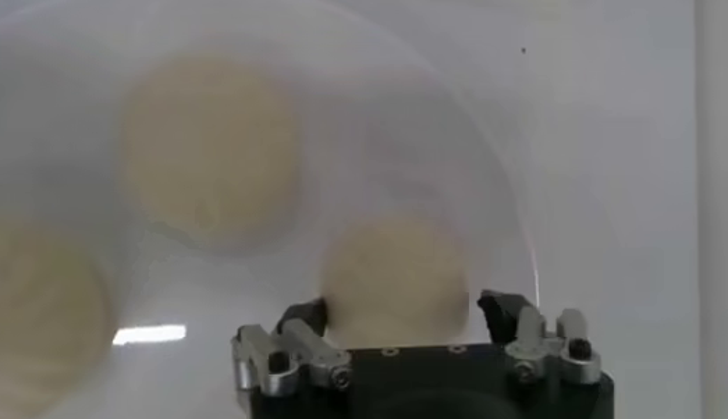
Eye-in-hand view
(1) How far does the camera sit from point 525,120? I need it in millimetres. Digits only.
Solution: 291
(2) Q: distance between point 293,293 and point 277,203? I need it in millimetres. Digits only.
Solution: 47
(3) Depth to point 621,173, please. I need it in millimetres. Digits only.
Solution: 312
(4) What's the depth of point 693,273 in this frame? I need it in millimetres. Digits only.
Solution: 328
